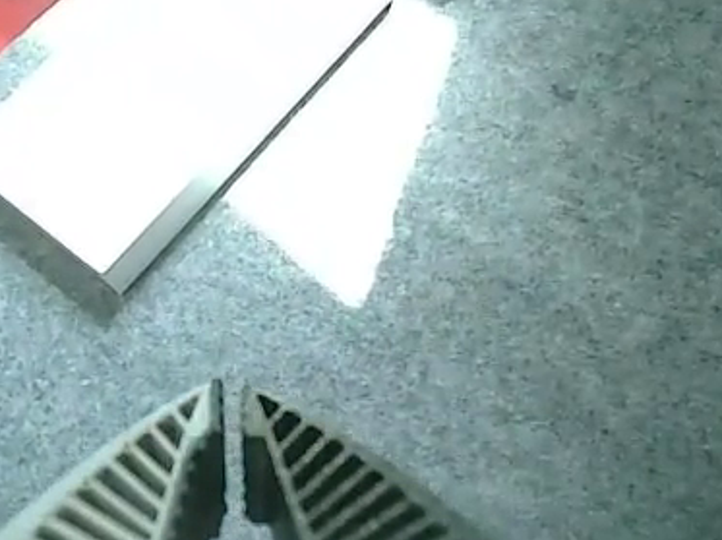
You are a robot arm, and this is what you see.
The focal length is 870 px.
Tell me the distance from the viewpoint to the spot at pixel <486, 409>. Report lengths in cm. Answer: 31.8 centimetres
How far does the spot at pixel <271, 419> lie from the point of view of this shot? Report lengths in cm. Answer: 12.5 centimetres
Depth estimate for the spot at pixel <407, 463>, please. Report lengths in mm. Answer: 313 millimetres
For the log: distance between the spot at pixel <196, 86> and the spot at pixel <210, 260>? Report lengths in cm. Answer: 7.6 centimetres
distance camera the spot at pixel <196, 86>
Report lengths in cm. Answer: 37.0 centimetres
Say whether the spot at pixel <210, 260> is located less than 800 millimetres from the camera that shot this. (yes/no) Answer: Yes
